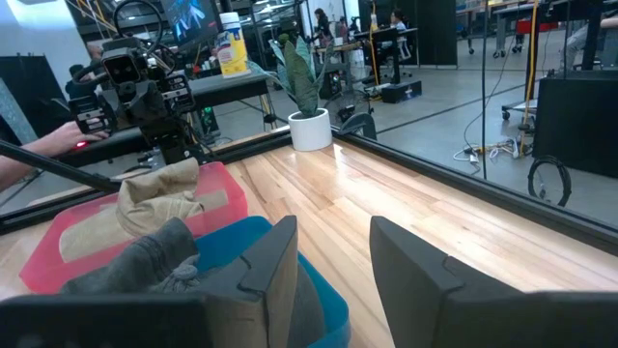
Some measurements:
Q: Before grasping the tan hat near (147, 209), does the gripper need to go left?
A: Yes
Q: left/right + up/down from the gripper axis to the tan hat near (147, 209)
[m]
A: 0.209 metres to the left, 0.120 metres down
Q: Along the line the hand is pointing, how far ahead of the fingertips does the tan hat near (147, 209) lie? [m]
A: 0.253 metres
